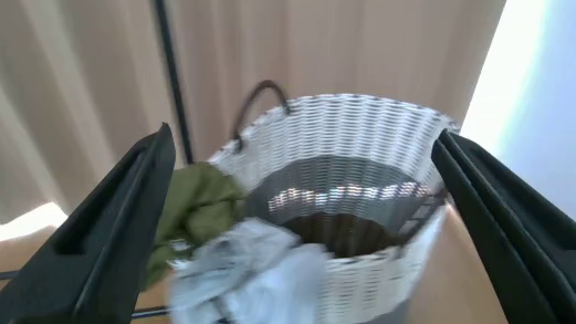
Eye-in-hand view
### I want to know how far the spot at pixel <281, 77> is from the spot at pixel <571, 198>.
a: 308.3 cm
b: 145.3 cm
c: 68.5 cm
c

### I want to know how far the spot at pixel <349, 296> is from the spot at pixel <571, 69>.
a: 33.8 cm
b: 63.7 cm
b

### I want to know how far the spot at pixel <401, 86> is from the spot at pixel <224, 62>.
a: 50.5 cm
b: 31.4 cm
a

### Of the spot at pixel <571, 69> and the spot at pixel <401, 86>, which has the smaller depth?
a: the spot at pixel <401, 86>
b: the spot at pixel <571, 69>
b

### What's the distance to the spot at pixel <224, 62> from the camera position?
a: 86.7 cm
b: 60.8 cm
a

### Where along the depth axis is the spot at pixel <310, 144>, counting from the camera?
a: 69.5 cm
b: 133.2 cm
a

### which is nearer, the spot at pixel <281, 77> or the spot at pixel <571, 198>
a: the spot at pixel <281, 77>
b: the spot at pixel <571, 198>
b

